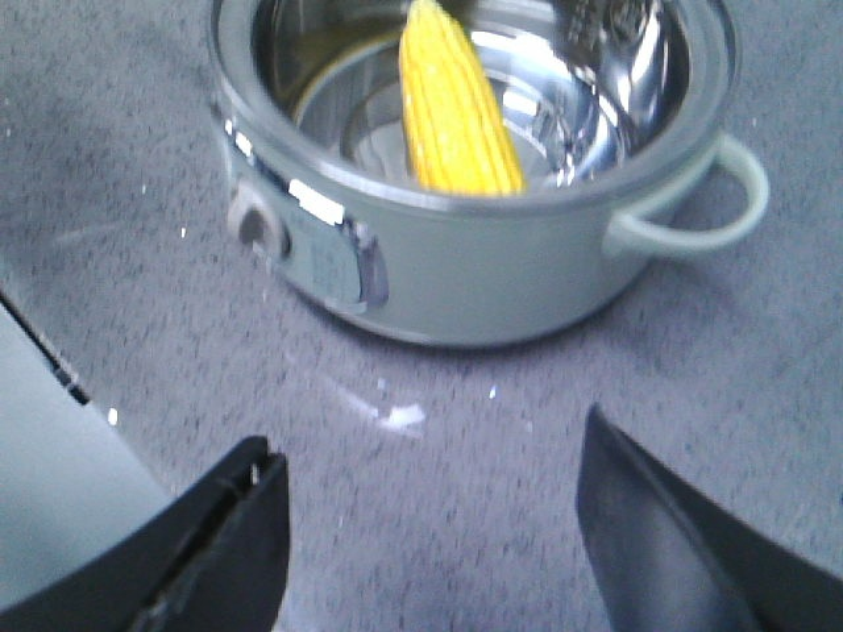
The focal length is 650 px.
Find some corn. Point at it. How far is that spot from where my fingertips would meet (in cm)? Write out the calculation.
Where the fingertips would meet: pixel (433, 478), depth ≈ 11.7 cm
Corn: pixel (461, 145), depth ≈ 30.7 cm
Ahead = object depth − fingertip depth = 30.7 − 11.7 = 19.0 cm
Right of the fingertips ≈ 1.8 cm
Down from the fingertips ≈ -10.5 cm
Straight-line distance = √(ahead² + right² + down²) = √(19.0² + 1.8² + (-10.5)²) = 21.8 cm
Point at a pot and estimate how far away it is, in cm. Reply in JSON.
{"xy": [613, 86], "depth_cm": 36.6}
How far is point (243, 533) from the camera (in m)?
0.092
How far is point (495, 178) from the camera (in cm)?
29.8
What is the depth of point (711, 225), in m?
0.409
